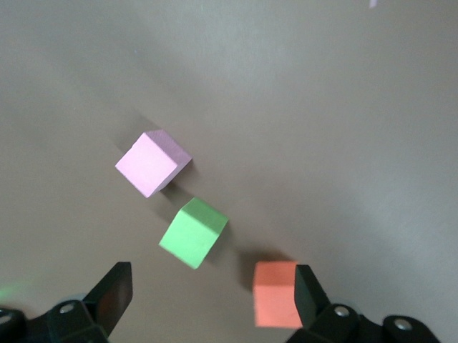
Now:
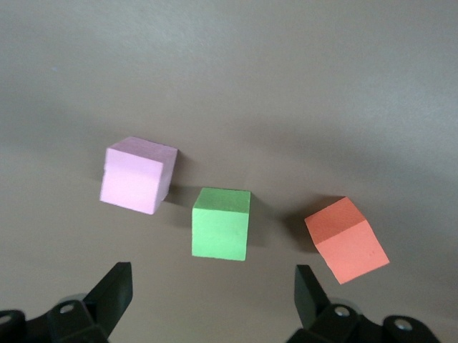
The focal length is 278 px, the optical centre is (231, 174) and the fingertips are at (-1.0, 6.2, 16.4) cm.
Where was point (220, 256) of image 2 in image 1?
[179, 256]
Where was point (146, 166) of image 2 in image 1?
[163, 160]
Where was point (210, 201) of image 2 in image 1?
[196, 211]
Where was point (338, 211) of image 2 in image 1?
[284, 270]
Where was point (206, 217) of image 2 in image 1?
[185, 221]
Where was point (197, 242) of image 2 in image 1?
[168, 236]
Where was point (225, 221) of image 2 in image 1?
[198, 232]
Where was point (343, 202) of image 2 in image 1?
[291, 265]
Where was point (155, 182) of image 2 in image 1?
[163, 176]
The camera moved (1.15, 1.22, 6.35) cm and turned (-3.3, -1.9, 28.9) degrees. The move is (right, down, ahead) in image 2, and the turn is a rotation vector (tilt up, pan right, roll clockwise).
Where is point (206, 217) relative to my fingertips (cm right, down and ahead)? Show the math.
Same point in image 1: (185, 221)
Lens distortion: small
Without the rotation = (185, 221) rotated by (3.3, 1.9, -28.9) degrees = (219, 219)
Parallax in x = 219 - 206 = 13 px
Pixels from centre = 219 - 231 = -12 px
Depth = (focal length × move right - pixels from centre × move ahead) / parallax = (278 × 1.15 - (-12) × 6.35) / 13 = (319.7 - (-76.2)) / 13 = 395.9 / 13 = 30.5 cm
Right of the camera = (x - centre x) × depth / focal length = (206 - 231) × 30.5 / 278 = -2.7 cm
Down from the camera = (y - centre y) × depth / focal length = (217 - 174) × 30.5 / 278 = 4.7 cm
From the fingertips = (right, down, depth) - fingertips = (-2.7, 4.7, 30.5) - (-1.0, 6.2, 16.4) = (-1.7, -1.5, 14.1) cm
Between the fingers? no
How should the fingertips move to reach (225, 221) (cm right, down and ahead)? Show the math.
Same point in image 1: (198, 232)
Lens distortion: small
Without the rotation = (198, 232) rotated by (3.3, 1.9, -28.9) degrees = (235, 222)
Parallax in x = 235 - 225 = 10 px
Pixels from centre = 235 - 231 = 4 px
Depth = (focal length × move right - pixels from centre × move ahead) / parallax = (278 × 1.15 - 4 × 6.35) / 10 = (319.7 - 25.4) / 10 = 294.3 / 10 = 29.4 cm
Right of the camera = (x - centre x) × depth / focal length = (225 - 231) × 29.4 / 278 = -0.6 cm
Down from the camera = (y - centre y) × depth / focal length = (221 - 174) × 29.4 / 278 = 5.0 cm
From the fingertips = (right, down, depth) - fingertips = (-0.6, 5.0, 29.4) - (-1.0, 6.2, 16.4) = (0.4, -1.2, 13.0) cm
Between the fingers? no
